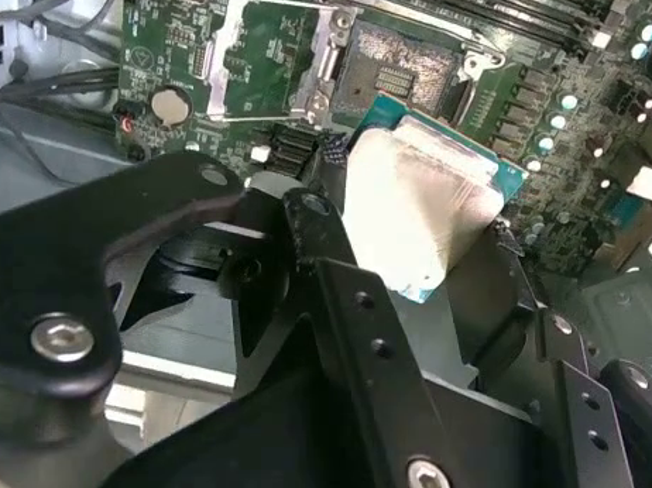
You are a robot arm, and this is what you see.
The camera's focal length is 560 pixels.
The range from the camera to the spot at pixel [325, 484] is 64 millimetres.
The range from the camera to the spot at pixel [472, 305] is 139 millimetres.
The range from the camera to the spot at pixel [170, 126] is 325 millimetres.
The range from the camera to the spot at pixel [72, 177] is 313 millimetres.
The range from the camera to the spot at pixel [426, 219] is 146 millimetres.
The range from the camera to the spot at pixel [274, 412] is 70 millimetres.
